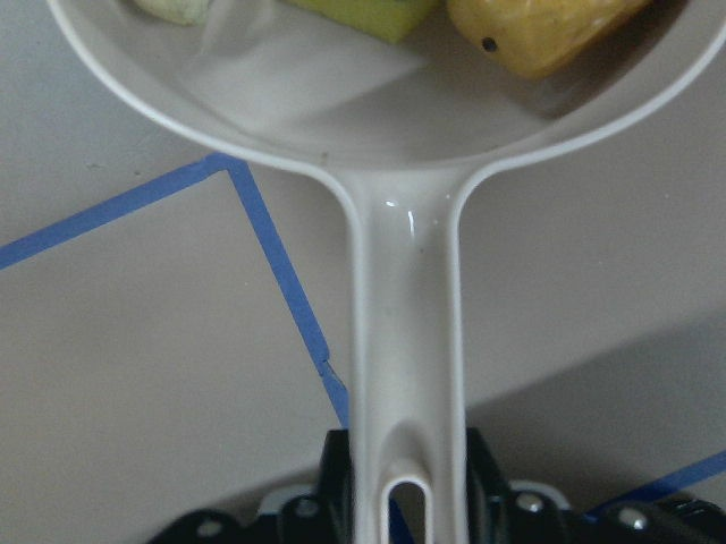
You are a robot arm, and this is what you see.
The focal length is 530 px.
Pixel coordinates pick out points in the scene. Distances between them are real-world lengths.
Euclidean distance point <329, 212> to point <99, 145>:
114mm
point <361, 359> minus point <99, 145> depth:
-103mm
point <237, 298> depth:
257mm
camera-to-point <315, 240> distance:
254mm
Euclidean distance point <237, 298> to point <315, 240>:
48mm
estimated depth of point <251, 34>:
212mm
